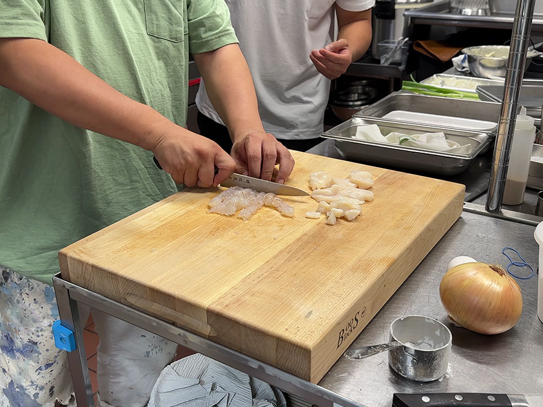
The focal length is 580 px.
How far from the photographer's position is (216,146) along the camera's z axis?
1156mm

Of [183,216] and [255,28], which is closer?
[183,216]

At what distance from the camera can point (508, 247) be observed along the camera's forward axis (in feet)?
3.61

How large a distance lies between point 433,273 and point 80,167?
736 mm

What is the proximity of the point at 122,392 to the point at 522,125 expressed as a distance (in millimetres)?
1141

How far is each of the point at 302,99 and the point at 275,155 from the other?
863mm

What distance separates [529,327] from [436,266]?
214mm

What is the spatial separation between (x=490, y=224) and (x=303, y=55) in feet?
3.41

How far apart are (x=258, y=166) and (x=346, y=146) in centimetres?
34

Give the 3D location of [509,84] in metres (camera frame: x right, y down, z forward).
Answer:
(0.45, -0.23, 1.09)

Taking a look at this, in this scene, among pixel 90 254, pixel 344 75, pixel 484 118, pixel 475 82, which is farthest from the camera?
pixel 344 75

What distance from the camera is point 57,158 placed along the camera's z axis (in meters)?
1.19

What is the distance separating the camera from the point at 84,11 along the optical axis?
114 cm

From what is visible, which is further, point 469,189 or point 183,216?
point 469,189

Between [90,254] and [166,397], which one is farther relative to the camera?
[166,397]

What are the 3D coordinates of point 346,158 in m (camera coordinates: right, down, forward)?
(0.20, -0.12, 1.53)

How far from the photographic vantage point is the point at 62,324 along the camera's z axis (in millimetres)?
1052

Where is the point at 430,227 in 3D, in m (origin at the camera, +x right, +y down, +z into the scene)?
(0.29, 0.04, 1.06)

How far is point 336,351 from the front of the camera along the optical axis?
79 centimetres

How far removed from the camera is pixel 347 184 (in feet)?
3.91

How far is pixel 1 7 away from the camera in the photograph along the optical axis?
100 cm

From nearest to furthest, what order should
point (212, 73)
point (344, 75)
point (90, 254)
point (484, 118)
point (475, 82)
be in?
point (90, 254) → point (212, 73) → point (484, 118) → point (475, 82) → point (344, 75)

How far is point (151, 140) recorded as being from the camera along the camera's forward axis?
1123mm
